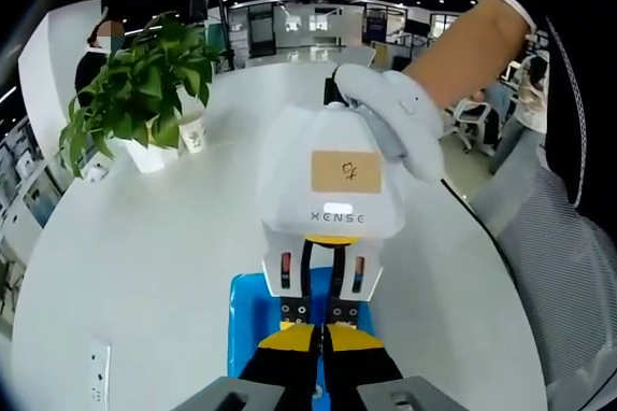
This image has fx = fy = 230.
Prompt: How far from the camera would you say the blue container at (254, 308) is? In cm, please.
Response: 22 centimetres

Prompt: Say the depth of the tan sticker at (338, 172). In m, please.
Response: 0.08 metres

